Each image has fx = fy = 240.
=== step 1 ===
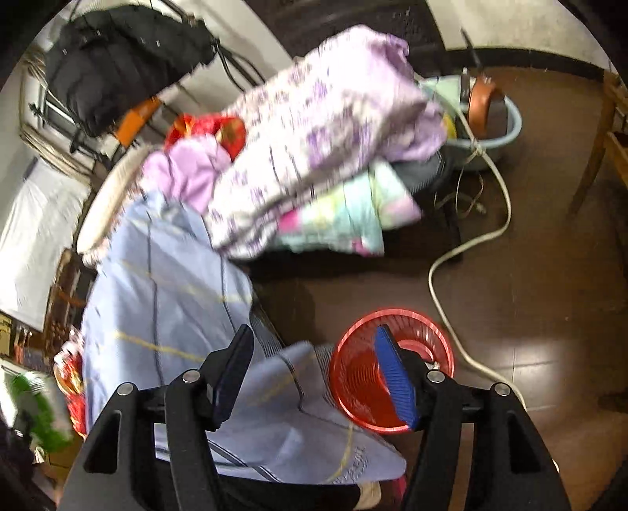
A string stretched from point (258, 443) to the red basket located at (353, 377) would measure 25 centimeters.
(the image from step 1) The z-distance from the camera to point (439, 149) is 27 centimeters.
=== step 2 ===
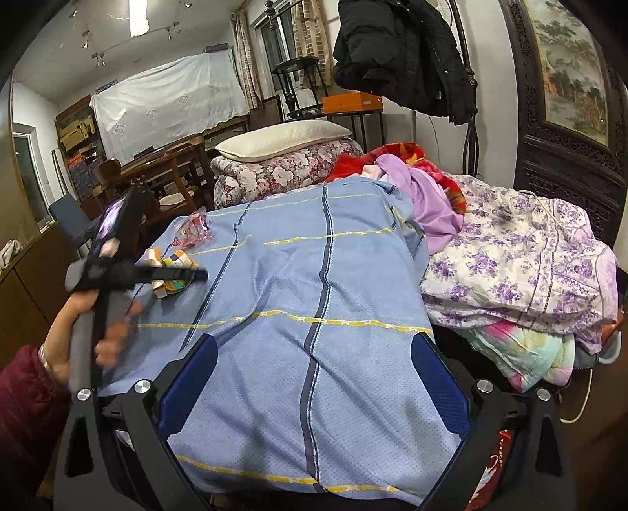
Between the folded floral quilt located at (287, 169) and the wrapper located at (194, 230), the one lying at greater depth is the folded floral quilt.
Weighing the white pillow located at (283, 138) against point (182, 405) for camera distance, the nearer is point (182, 405).
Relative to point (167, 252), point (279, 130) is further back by 71 centimeters.
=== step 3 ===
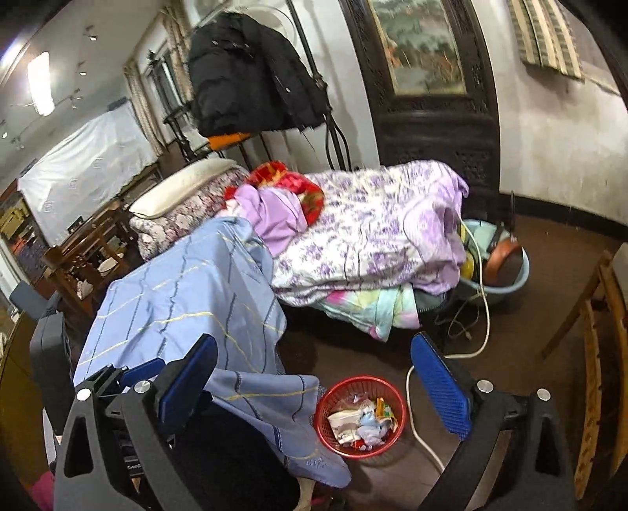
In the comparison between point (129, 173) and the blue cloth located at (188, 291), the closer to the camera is the blue cloth located at (188, 291).
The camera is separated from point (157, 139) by 223 centimeters.
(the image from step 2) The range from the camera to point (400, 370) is 16 centimeters.
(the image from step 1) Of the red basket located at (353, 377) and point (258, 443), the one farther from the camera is the red basket located at (353, 377).
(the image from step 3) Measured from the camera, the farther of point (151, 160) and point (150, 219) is point (151, 160).
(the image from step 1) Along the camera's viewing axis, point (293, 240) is 43 centimeters out.
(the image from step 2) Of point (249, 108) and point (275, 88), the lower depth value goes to point (275, 88).
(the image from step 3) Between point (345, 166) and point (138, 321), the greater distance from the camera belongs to point (345, 166).
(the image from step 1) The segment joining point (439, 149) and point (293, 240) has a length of 29 centimeters.
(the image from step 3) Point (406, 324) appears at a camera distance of 50 centimeters.
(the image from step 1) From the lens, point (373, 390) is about 43 centimeters away.
